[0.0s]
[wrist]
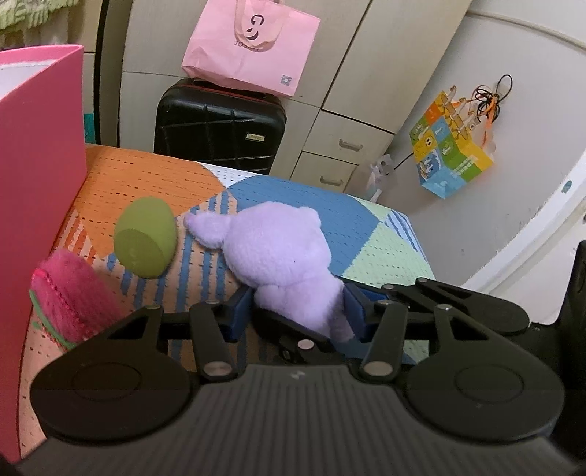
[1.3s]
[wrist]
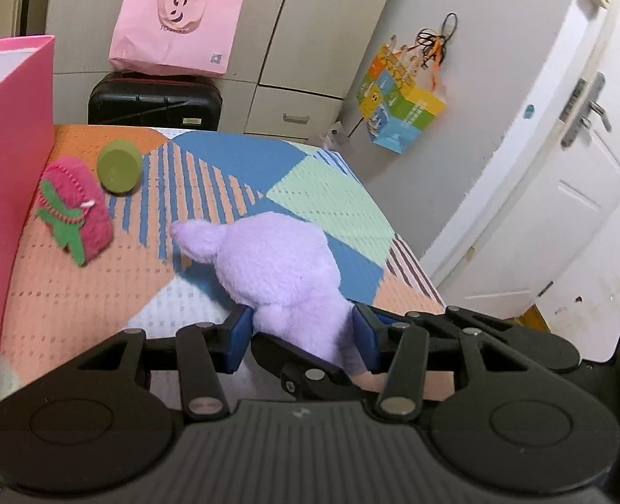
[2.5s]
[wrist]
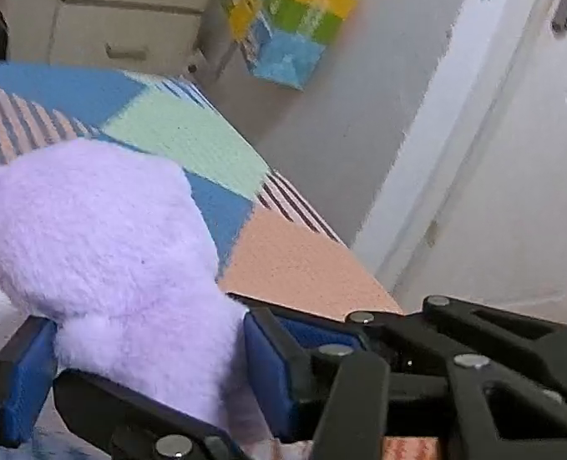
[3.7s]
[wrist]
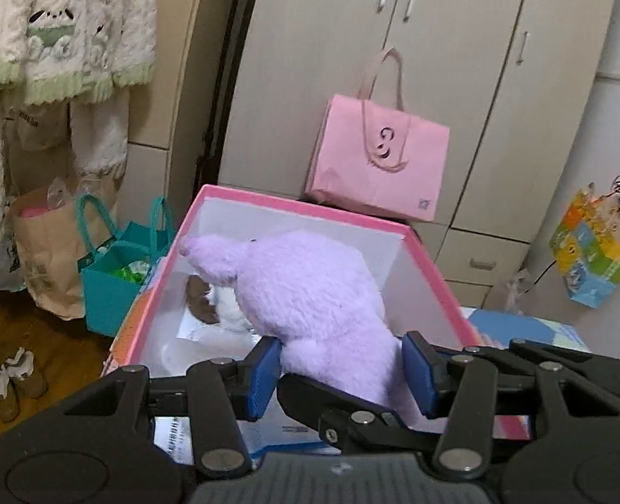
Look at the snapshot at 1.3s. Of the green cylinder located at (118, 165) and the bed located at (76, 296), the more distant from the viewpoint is the green cylinder.
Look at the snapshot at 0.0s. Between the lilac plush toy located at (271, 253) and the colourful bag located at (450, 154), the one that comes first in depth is the lilac plush toy.
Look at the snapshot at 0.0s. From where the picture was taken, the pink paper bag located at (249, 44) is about 59.6 cm away.
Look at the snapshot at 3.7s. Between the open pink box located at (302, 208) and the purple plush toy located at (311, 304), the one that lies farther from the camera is the open pink box.
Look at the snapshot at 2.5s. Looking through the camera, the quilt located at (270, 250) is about 39.9 cm away.
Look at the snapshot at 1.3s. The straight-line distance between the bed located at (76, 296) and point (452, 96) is 84.8 cm.
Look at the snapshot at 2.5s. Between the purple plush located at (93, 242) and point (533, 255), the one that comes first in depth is the purple plush located at (93, 242).
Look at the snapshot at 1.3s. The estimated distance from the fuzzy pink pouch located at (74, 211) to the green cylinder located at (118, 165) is 6.8 cm.
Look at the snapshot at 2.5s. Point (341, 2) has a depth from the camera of 94.9 cm.
